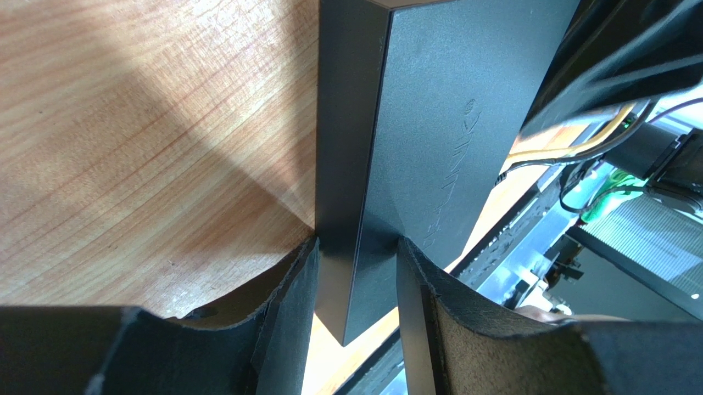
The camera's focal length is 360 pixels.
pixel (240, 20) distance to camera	7.8 cm
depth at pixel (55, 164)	7.0 cm
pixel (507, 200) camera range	33.5 cm
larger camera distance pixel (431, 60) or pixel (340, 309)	pixel (340, 309)
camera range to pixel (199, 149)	9.0 cm
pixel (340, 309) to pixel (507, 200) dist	23.9 cm
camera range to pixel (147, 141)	8.0 cm
